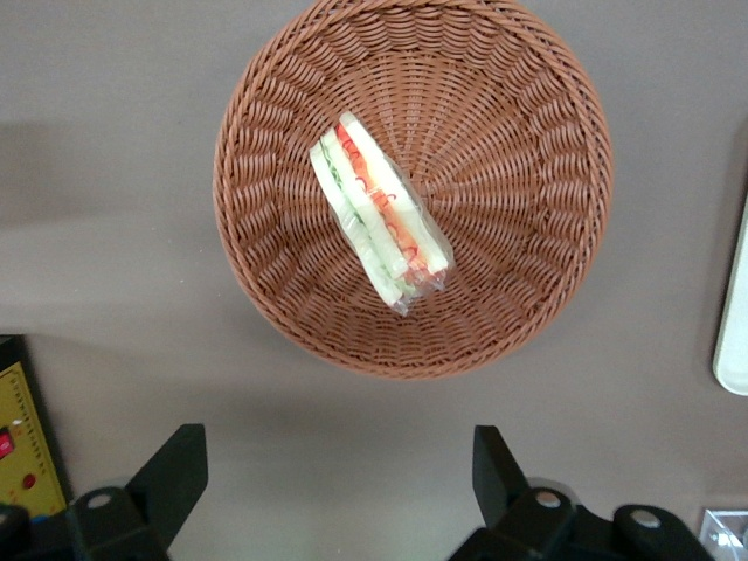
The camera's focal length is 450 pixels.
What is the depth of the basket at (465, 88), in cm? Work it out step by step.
Physical size ≈ 28.7 cm
Edge pixels: (214, 189), (610, 189)
Size in the image = 610 - 214 = 396 px
Depth = focal length * physical size / size in the image = 450 * 28.7 / 396 = 32.6 cm
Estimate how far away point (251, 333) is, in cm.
43.4
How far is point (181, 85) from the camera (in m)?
0.364
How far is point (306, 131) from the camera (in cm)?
36.1
